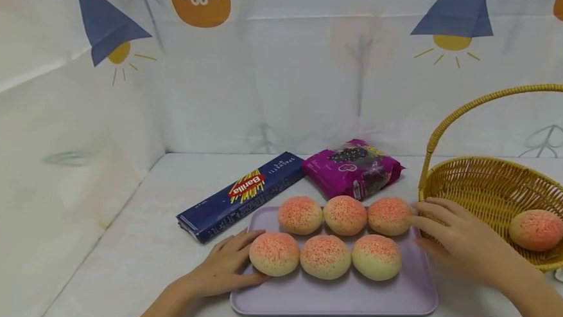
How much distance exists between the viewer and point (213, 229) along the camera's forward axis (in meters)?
0.524

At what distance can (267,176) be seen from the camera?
1.981 ft

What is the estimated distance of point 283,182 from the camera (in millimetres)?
601

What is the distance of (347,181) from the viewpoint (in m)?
0.523

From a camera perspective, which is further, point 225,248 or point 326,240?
point 225,248

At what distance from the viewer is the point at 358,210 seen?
1.505 ft

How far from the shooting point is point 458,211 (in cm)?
34.2

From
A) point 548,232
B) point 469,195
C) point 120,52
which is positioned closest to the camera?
point 548,232

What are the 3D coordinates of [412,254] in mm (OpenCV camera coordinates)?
(211, 171, 436)

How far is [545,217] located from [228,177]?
1.943ft

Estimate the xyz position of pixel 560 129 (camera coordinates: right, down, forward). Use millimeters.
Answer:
(595, -73, 555)

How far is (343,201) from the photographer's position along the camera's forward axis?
18.42 inches

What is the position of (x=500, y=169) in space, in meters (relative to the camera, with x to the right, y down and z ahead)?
(0.416, 0.021, 0.504)

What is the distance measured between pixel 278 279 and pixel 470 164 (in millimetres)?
426

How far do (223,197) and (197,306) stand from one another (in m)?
0.214

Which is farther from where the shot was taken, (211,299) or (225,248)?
(225,248)

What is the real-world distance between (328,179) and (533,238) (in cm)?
34.9

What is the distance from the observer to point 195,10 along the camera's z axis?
53.2cm

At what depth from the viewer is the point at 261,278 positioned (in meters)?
0.443

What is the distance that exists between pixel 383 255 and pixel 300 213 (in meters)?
0.151

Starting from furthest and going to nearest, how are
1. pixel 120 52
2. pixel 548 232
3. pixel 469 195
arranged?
1. pixel 120 52
2. pixel 469 195
3. pixel 548 232

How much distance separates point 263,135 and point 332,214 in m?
0.299

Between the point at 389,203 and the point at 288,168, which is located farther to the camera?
the point at 288,168
